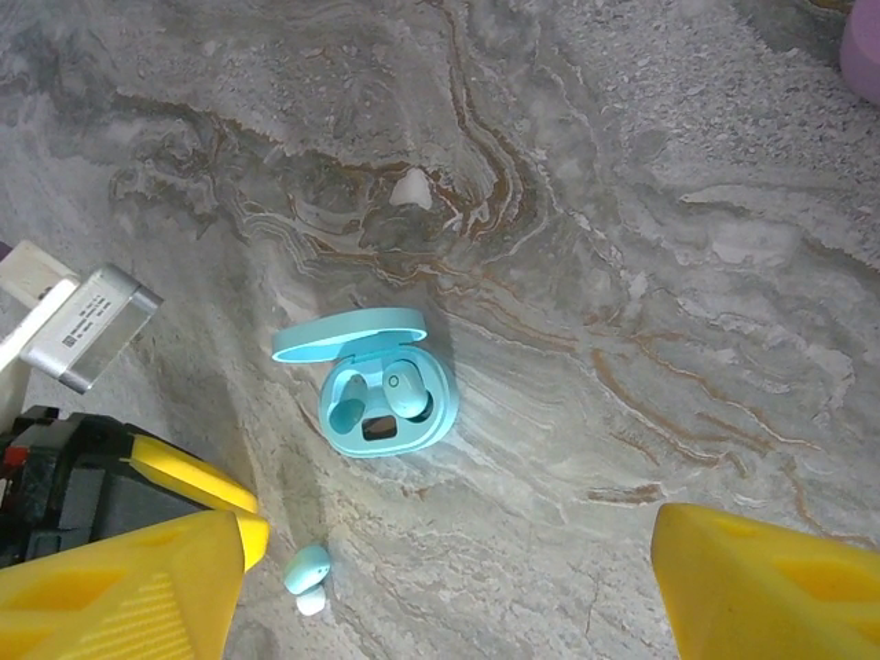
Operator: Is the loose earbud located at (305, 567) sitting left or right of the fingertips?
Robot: left
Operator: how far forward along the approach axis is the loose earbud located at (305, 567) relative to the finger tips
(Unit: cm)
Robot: roughly 8.9 cm
